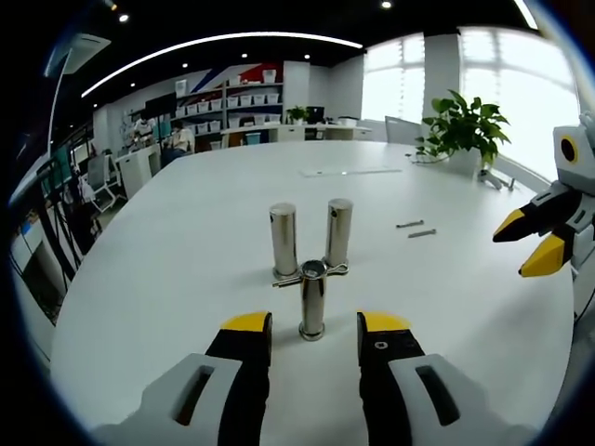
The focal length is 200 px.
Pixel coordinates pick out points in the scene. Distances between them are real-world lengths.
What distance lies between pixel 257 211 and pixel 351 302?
0.616 feet

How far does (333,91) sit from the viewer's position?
458.1 cm

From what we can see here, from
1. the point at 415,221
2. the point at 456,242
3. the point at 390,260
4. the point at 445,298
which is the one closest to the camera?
the point at 445,298

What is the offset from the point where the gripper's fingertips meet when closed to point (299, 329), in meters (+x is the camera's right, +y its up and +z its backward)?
(-0.010, -0.013, -0.009)

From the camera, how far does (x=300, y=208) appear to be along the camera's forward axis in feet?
0.94

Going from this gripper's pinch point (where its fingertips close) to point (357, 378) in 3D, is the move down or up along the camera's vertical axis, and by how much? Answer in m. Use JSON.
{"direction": "down", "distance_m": 0.036}

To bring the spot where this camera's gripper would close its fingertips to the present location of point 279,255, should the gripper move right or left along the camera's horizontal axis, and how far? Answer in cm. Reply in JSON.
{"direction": "left", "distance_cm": 2.8}

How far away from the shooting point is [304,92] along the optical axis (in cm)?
444.2

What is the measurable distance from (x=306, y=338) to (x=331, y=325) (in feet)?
0.07

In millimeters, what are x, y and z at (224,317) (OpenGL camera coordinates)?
(-65, -69, -130)

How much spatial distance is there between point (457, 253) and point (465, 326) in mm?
113

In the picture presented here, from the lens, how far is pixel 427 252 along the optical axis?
20.1 cm

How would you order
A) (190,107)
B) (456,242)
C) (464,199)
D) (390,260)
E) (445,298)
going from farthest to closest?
1. (190,107)
2. (464,199)
3. (456,242)
4. (390,260)
5. (445,298)

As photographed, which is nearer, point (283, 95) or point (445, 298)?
point (445, 298)

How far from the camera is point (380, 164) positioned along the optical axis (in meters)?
0.56

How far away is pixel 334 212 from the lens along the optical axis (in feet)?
0.49

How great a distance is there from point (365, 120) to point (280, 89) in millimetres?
2462

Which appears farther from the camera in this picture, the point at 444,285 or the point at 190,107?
the point at 190,107

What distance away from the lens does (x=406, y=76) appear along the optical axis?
2349 millimetres

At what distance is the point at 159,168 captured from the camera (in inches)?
107.82

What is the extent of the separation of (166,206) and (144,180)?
311.3cm

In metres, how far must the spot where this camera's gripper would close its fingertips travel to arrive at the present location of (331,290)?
0.05

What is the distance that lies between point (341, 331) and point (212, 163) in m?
0.62

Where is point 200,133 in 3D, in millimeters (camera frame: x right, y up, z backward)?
(-2803, 2418, -4074)

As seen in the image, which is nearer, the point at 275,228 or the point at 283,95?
the point at 275,228

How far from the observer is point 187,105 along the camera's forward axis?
11.958ft

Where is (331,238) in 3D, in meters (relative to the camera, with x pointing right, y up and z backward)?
(0.018, -0.009, -0.163)
